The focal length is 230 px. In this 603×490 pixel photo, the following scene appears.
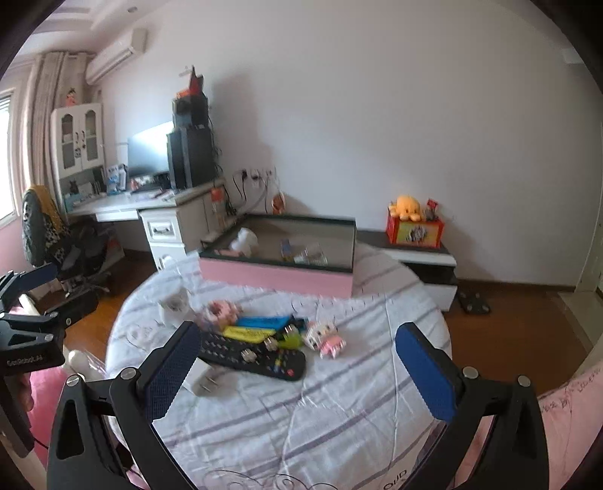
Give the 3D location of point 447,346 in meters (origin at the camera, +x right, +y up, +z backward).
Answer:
(0.209, -0.122, -0.256)

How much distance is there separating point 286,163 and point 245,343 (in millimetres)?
1283

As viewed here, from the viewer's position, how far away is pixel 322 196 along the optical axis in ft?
4.620

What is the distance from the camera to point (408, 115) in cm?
106.8

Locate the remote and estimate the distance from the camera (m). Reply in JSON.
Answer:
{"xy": [253, 356], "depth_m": 0.246}

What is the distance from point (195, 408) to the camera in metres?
0.192

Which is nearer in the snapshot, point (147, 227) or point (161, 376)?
point (161, 376)

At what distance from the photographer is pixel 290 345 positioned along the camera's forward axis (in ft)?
0.889

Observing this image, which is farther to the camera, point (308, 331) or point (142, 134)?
point (142, 134)

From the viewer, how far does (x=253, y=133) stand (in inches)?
51.13

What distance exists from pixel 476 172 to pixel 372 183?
29.58 inches

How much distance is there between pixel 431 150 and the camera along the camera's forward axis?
3.697ft

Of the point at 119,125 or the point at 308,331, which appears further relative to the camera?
the point at 119,125

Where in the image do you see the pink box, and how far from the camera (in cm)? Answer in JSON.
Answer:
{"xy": [277, 277], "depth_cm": 37.6}

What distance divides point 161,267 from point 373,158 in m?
1.433

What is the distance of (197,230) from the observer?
4.085 ft

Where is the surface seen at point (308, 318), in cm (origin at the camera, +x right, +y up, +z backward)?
(1.7, -8.7, -32.8)

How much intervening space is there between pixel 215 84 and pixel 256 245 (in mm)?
1410

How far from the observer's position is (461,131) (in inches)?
39.95
